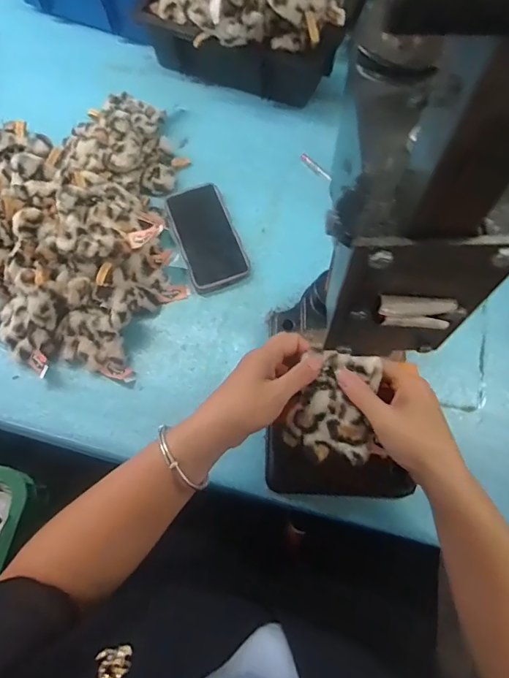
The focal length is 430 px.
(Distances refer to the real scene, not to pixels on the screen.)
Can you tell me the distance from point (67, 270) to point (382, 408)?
414 millimetres

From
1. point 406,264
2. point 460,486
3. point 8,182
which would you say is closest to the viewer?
point 406,264

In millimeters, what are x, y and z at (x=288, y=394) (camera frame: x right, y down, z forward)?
(31, 50, 388)

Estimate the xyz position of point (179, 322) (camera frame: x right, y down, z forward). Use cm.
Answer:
(-9.9, -2.2, 56.8)

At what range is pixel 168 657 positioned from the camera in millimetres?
297

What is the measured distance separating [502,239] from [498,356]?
0.40m

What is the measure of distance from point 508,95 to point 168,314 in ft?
1.60

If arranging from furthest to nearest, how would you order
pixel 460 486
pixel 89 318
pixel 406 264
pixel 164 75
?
pixel 164 75 > pixel 89 318 > pixel 460 486 > pixel 406 264

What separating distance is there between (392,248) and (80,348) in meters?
0.45

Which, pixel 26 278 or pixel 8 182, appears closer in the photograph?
pixel 26 278

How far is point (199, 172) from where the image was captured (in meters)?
0.66

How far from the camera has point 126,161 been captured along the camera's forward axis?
2.003 feet

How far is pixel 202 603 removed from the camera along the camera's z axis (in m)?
0.36

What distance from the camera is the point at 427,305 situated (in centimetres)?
22.8

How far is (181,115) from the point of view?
0.71 m

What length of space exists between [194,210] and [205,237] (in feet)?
0.17

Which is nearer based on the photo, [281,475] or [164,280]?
[281,475]

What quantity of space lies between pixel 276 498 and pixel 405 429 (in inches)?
6.88

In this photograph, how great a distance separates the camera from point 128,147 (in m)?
0.61

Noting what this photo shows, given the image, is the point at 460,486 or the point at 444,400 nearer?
the point at 460,486

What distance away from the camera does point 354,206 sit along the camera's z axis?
0.20m

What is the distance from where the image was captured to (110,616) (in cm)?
33.6

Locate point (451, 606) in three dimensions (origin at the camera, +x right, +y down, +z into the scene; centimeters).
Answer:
(17.8, 24.2, 39.0)
